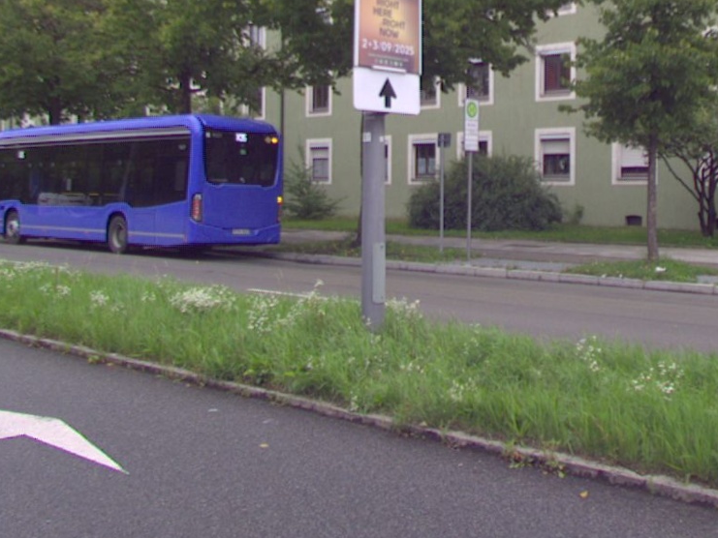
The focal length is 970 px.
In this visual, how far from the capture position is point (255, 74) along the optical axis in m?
28.3

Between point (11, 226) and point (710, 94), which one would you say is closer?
point (710, 94)

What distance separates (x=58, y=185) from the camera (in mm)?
28793

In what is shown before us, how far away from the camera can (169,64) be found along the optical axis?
92.0ft

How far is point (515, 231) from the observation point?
2951 cm

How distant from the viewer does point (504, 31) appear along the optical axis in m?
20.5

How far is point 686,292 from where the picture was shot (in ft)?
52.8

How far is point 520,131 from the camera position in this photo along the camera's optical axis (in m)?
34.0

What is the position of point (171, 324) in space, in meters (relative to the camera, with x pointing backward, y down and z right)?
(-8.06, 0.42, -1.48)

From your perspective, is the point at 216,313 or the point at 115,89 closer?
the point at 216,313

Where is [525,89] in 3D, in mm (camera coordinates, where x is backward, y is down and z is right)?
(-33673, -6230, 5973)

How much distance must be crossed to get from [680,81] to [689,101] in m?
1.13

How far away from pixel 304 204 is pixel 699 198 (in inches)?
624

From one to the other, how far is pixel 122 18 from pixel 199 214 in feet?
26.6

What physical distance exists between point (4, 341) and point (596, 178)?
25231 mm

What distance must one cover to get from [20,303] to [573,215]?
2508 centimetres

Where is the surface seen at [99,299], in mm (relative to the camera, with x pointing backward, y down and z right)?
(-8744, 240, -2223)

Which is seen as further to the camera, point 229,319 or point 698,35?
point 698,35

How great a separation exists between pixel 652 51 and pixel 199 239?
36.3ft

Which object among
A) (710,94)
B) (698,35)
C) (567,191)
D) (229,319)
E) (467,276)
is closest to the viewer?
(229,319)

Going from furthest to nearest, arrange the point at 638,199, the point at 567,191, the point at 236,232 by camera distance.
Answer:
the point at 567,191
the point at 638,199
the point at 236,232

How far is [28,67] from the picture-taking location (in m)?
31.5

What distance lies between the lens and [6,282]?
10.6 metres
